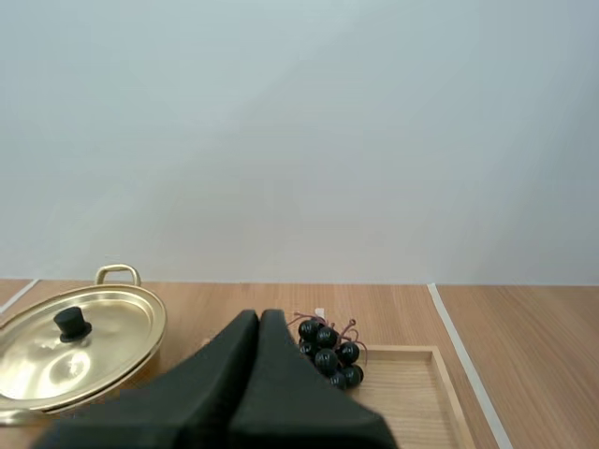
How far off is pixel (430, 285) from whoever took this picture?
approx. 0.528 m
distance camera pixel (492, 204)
approx. 0.471 m
How far back from the lens is pixel (332, 221)?
approx. 0.495 m
Range to pixel (173, 182)?
approx. 0.483 m
Which sits further from the lens, pixel (533, 246) or pixel (523, 97)?
pixel (533, 246)
please estimate depth for pixel (63, 234)
approx. 0.530 m
In three-dimensional space, how far apart are pixel (492, 204) and pixel (523, 97)?
approx. 0.133 m
